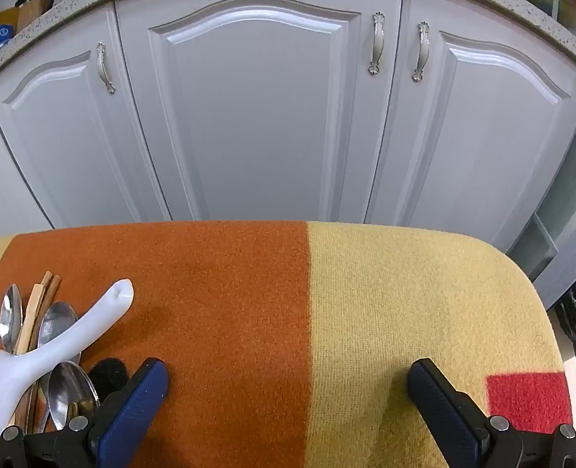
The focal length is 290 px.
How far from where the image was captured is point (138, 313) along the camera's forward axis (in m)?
0.119

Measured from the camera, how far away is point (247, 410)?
3.54 inches

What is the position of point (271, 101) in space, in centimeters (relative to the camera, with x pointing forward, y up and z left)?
(44.5, 22.6, 2.7)

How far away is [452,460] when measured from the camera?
0.054m

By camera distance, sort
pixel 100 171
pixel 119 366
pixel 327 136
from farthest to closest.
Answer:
1. pixel 100 171
2. pixel 327 136
3. pixel 119 366

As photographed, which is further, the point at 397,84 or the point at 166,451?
the point at 397,84

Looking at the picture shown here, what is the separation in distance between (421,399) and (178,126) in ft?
1.778

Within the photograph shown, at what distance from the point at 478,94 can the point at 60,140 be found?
852 mm

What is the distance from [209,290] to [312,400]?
68 millimetres

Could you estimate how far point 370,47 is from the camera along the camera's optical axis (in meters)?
0.359

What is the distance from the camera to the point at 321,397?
94 millimetres

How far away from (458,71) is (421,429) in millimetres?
504

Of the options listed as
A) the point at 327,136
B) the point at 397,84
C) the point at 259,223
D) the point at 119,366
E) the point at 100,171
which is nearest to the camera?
the point at 119,366

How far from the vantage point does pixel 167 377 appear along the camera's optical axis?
0.098m

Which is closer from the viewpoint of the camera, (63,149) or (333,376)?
(333,376)

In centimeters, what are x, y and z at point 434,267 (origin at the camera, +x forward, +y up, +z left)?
(13.8, -1.5, -7.9)

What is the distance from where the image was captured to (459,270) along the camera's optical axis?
0.137 metres

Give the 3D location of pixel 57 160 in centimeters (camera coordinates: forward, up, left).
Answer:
(51.8, 21.3, 55.9)

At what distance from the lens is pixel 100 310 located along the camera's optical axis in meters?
0.097

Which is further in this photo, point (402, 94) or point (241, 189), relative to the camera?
point (241, 189)

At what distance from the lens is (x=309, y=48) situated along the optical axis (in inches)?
14.74

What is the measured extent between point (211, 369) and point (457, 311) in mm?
118

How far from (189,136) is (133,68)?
17.9cm
